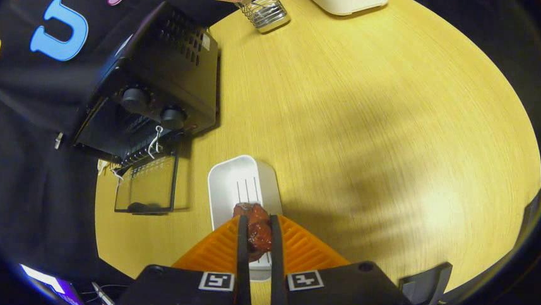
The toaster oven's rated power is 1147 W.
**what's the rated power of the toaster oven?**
1147 W

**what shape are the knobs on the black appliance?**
The knobs are round.

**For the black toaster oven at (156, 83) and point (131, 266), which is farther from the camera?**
point (131, 266)

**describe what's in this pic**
A gripper with orange ridged fingers is at a reddish-brown item over a white tray on a wooden table, with a black toaster oven standing open to the left.

